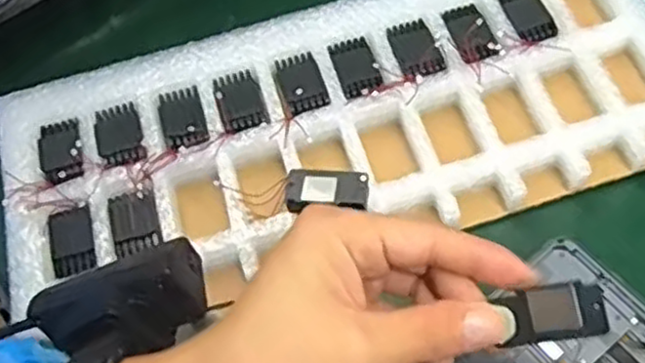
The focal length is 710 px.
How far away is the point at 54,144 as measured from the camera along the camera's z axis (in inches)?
15.86

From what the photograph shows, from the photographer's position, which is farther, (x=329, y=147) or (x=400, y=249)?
(x=329, y=147)

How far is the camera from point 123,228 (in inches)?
14.73

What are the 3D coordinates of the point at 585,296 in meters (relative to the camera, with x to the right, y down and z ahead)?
(0.091, 0.040, 0.247)

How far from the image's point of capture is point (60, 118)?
41.3 cm

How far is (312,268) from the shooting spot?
0.817 ft

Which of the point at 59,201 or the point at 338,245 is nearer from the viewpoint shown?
the point at 338,245

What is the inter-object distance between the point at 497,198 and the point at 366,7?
0.139m

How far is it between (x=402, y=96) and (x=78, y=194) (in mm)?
183

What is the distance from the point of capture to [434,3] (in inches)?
16.67

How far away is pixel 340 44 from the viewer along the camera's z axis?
422 mm

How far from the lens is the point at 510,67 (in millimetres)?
391

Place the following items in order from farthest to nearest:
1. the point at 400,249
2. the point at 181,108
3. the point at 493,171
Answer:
1. the point at 181,108
2. the point at 493,171
3. the point at 400,249

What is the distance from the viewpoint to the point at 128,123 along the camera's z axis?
0.403 metres

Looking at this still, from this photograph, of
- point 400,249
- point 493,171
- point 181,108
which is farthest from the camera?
point 181,108

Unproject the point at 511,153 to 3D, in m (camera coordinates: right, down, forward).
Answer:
(0.098, -0.014, 0.369)

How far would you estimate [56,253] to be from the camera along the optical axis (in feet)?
1.209

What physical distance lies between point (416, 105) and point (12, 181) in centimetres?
22.3

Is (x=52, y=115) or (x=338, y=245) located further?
(x=52, y=115)

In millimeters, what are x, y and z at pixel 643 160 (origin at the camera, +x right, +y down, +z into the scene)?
(166, -11, 369)

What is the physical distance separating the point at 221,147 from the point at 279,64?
69mm

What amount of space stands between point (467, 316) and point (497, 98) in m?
0.193

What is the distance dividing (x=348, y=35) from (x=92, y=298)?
0.705ft
